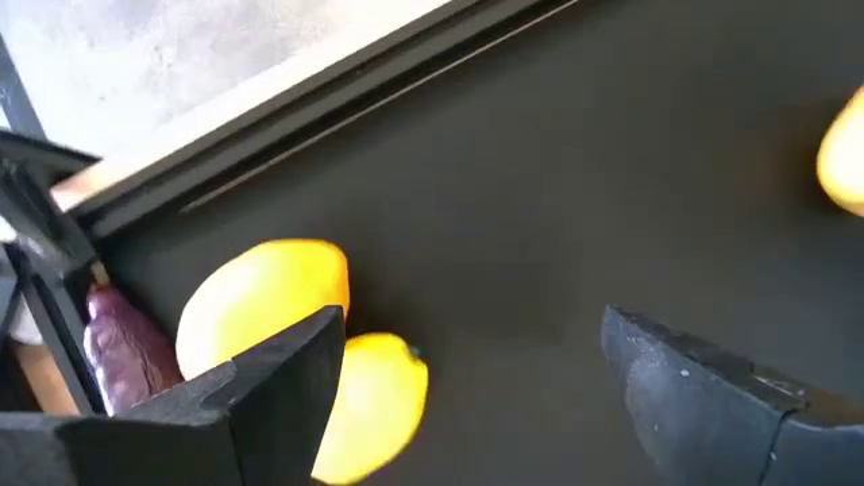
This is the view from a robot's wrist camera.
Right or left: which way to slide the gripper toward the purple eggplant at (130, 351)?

left

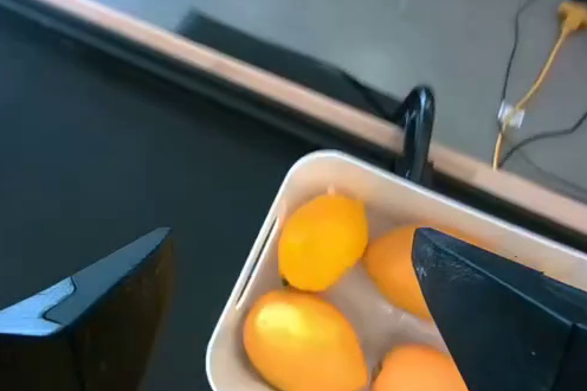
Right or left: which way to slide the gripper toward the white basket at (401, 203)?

right

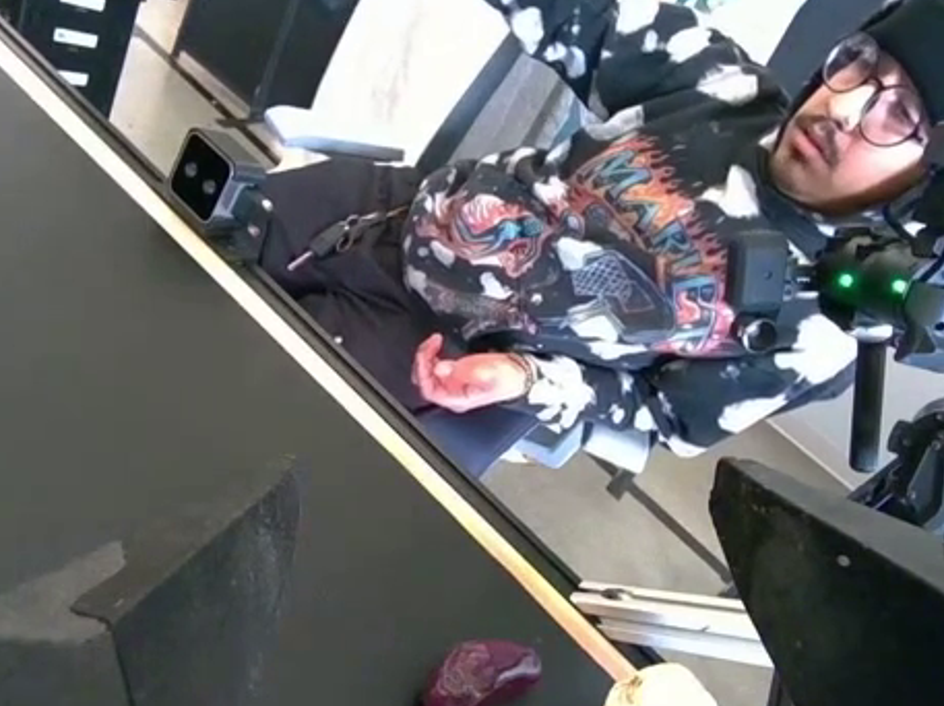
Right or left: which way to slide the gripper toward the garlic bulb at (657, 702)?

right

